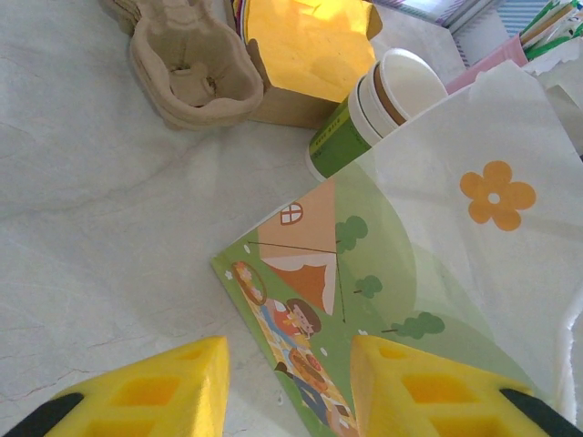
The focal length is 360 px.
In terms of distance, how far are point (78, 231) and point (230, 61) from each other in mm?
204

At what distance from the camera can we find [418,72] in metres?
0.329

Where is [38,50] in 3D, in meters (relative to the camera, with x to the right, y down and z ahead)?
(-0.212, -0.145, 0.303)

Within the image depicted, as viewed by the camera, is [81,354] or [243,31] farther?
[243,31]

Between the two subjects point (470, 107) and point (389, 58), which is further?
point (389, 58)

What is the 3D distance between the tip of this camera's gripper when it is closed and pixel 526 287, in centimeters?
9.0

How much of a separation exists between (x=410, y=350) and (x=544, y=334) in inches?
3.01

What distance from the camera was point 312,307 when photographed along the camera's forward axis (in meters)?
0.225

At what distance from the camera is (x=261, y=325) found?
11.37 inches

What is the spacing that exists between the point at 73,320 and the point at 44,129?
15.4 centimetres

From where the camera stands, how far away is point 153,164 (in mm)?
321

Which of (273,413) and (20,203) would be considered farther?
(273,413)

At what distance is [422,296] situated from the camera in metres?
0.160

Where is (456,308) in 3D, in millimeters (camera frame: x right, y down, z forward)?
(71, 37, 148)

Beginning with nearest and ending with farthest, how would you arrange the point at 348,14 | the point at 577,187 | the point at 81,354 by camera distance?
the point at 577,187 < the point at 81,354 < the point at 348,14

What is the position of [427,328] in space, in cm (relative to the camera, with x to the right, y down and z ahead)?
(6.4, 5.0, 16.2)

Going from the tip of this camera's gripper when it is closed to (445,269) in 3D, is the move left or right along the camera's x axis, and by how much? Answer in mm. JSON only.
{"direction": "right", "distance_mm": 66}

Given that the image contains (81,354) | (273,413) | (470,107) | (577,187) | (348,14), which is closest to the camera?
(577,187)

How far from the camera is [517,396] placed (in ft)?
0.198

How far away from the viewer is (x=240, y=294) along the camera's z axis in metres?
0.297

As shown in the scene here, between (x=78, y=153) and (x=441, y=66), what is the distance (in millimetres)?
654

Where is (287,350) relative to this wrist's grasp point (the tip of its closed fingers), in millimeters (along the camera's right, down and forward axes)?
(0, 66, 181)

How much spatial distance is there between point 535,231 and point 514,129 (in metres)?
0.035

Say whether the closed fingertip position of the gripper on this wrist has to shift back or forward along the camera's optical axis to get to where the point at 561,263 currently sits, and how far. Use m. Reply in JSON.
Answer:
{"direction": "forward", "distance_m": 0.021}

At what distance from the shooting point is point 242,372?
0.300 metres

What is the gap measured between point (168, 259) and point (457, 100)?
0.811ft

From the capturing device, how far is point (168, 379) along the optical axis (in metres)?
0.070
